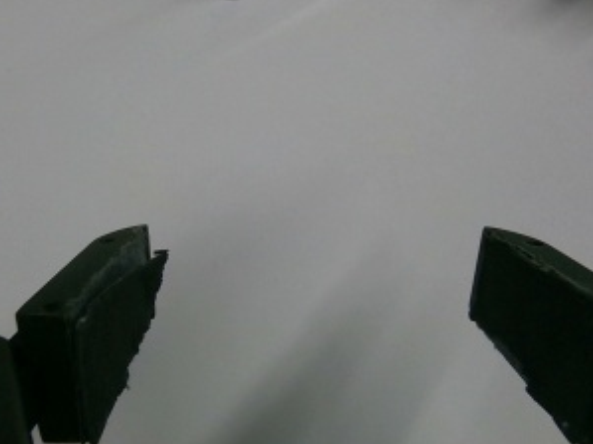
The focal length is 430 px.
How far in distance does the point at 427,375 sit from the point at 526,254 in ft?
0.306

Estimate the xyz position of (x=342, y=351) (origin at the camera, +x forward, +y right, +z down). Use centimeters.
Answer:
(16.2, 1.7, 4.9)

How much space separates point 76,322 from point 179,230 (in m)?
0.120

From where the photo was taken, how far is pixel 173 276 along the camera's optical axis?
0.171 meters

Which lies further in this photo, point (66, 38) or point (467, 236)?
point (66, 38)

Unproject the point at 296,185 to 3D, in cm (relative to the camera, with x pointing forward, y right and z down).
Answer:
(20.5, 0.0, -1.7)

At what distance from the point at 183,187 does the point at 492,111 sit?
182mm

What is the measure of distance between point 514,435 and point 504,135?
0.157 meters

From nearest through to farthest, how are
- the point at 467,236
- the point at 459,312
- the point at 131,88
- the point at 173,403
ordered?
the point at 173,403
the point at 459,312
the point at 467,236
the point at 131,88

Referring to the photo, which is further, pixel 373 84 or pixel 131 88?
pixel 373 84

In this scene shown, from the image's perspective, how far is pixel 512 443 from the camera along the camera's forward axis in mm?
152

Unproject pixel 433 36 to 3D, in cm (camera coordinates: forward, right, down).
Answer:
(29.3, 9.1, -12.5)

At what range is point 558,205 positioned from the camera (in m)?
0.219

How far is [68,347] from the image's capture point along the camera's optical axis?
6.4 centimetres

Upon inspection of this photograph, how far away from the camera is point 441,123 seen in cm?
24.3

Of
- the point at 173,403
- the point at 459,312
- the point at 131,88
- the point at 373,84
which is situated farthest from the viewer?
the point at 373,84

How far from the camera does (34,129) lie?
206 millimetres

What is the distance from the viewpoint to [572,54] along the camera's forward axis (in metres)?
0.299

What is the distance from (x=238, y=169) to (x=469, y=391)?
135 millimetres

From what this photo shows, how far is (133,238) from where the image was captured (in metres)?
0.088

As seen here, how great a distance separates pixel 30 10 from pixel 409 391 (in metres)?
0.301

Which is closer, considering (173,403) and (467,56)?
(173,403)

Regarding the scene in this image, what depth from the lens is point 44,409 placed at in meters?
0.066
